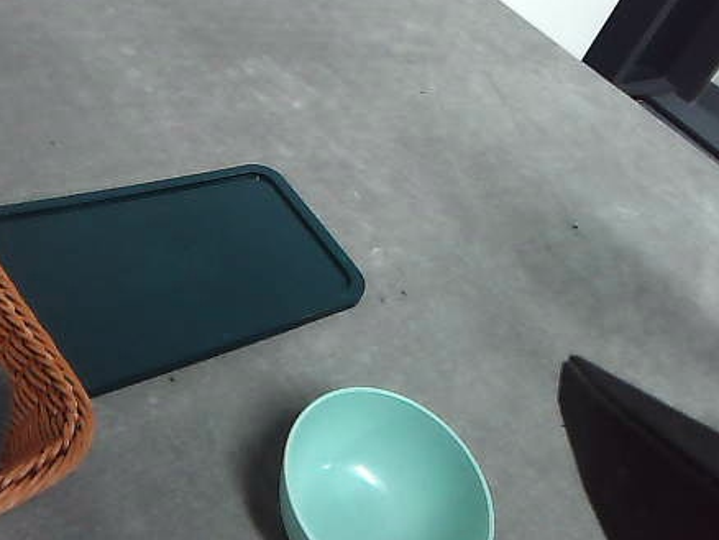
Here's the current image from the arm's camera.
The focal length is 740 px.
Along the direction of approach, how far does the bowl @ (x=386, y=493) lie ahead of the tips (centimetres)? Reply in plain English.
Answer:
25.7 cm.
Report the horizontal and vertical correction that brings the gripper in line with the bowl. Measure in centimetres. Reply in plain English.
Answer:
Shift 5.8 cm to the right and 25.2 cm down.
